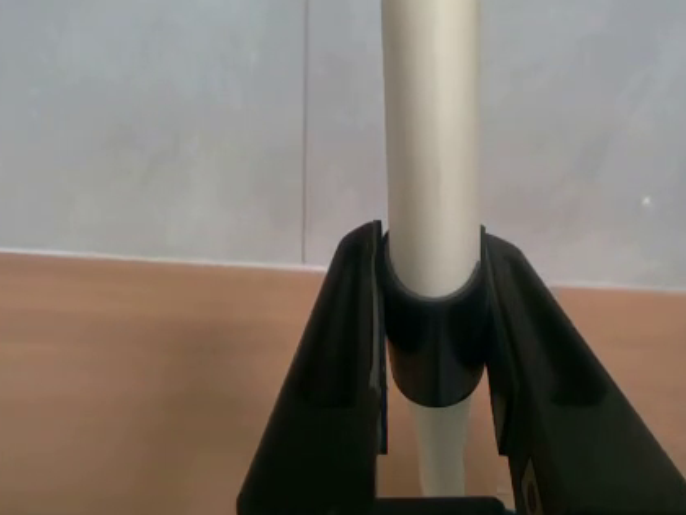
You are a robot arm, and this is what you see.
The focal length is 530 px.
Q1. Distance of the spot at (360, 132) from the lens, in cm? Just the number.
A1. 60

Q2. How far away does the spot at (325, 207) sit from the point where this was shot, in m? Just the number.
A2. 0.67

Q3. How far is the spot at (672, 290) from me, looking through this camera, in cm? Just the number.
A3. 74

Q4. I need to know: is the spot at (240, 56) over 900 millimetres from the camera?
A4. No

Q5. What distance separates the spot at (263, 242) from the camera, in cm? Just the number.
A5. 71

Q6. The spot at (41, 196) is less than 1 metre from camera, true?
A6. Yes

